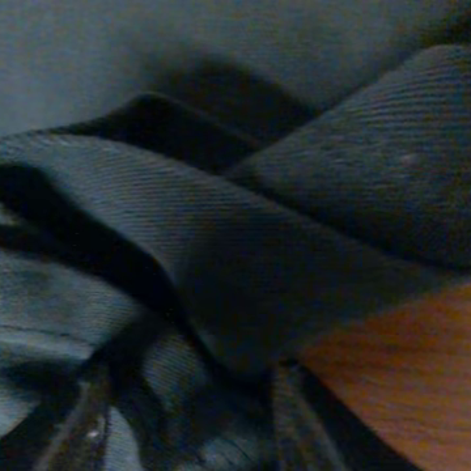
**Question:** In gripper terms, how much left/right and up/down until the tool tip points at the fabric at (161, 249)?
**Answer:** left by 0.5 cm, up by 3.6 cm

